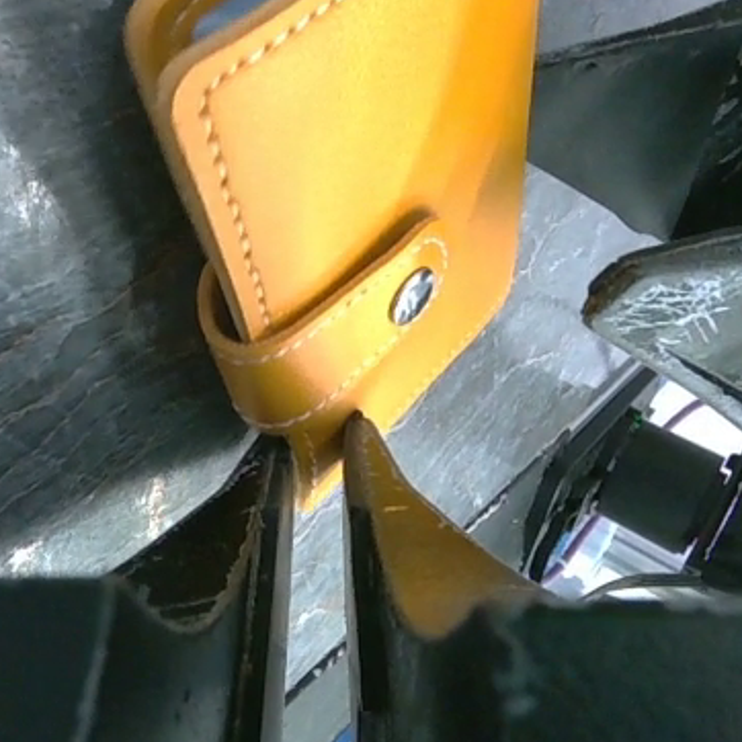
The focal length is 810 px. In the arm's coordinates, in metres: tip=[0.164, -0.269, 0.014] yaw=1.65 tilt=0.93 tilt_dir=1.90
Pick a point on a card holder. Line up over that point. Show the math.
Card holder: at (335, 52)
Where the gripper would land: (315, 442)
Offset right in the image ~ -0.013 m (measured parallel to the ground, though from here the point appears right of the landing spot)
Offset up in the image ~ 0.079 m
Image right, in the arm's axes = (cos(yaw), sin(yaw)) = (cos(1.65), sin(1.65)) = (-0.079, 0.997)
Image up, in the arm's axes = (-sin(yaw), cos(yaw)) = (-0.997, -0.079)
Move = offset right * image right + offset up * image up = -0.013 * (-0.079, 0.997) + 0.079 * (-0.997, -0.079) = (-0.078, -0.019) m
Target = tip + move = (0.164, -0.269) + (-0.078, -0.019) = (0.086, -0.288) m
Length of the move = sqrt((-0.078)**2 + (-0.019)**2) = 0.080 m
Lined up before moving (within 0.02 m)? 0.080 >= 0.02, so no
